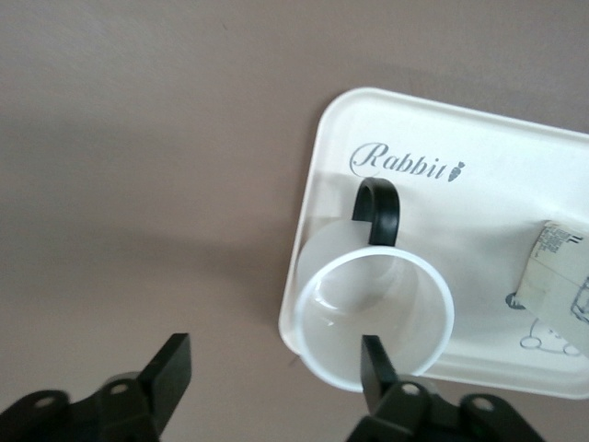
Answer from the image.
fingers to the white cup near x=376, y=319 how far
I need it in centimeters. 14.2 centimeters from the fingertips.
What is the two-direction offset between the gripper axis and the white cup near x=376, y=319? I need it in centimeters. You'd move 7.4 centimeters to the right and 2.4 centimeters down.
